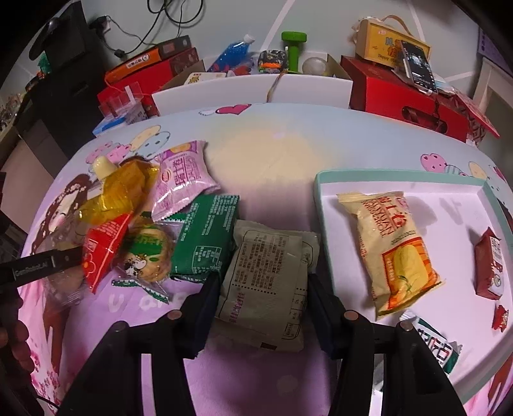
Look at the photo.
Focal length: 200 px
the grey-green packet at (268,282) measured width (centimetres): 4.7
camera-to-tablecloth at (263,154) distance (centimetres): 21.2
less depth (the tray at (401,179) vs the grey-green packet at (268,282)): grey-green packet
